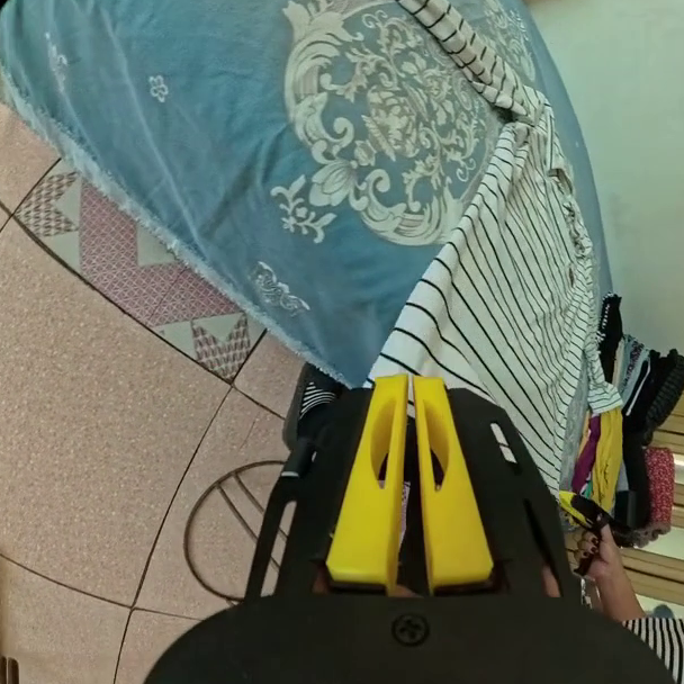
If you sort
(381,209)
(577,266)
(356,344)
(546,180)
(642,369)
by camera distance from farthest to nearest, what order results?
(642,369)
(577,266)
(546,180)
(356,344)
(381,209)

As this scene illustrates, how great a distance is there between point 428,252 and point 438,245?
0.052 ft

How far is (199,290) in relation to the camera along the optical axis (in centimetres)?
66.5

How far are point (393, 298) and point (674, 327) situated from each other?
1.652m

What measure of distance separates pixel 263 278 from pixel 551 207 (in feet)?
1.699

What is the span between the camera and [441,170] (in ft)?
0.922

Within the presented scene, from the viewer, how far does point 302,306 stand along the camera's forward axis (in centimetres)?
36.8

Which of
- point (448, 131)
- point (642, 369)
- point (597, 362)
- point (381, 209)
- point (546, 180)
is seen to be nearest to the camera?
point (381, 209)

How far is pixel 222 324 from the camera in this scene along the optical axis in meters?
0.694

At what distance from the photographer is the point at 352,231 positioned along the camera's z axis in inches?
9.48

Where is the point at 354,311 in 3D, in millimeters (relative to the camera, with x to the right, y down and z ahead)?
(12, -31, 318)

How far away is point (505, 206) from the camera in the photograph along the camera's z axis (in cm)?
34.6

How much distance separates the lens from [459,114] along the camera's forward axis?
0.301m

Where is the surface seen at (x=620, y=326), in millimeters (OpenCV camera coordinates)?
(1132, -110, 975)

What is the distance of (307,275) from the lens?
0.299 m

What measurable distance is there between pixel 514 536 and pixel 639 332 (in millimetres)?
1794

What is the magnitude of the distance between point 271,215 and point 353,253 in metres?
0.073

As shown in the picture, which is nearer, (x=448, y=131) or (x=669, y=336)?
(x=448, y=131)

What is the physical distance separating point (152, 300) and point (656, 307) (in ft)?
5.995

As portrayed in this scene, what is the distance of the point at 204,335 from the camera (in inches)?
26.49

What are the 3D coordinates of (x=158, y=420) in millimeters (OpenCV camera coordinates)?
(-398, 148, 612)

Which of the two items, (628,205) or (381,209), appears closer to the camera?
(381,209)

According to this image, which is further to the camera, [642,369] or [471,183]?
[642,369]
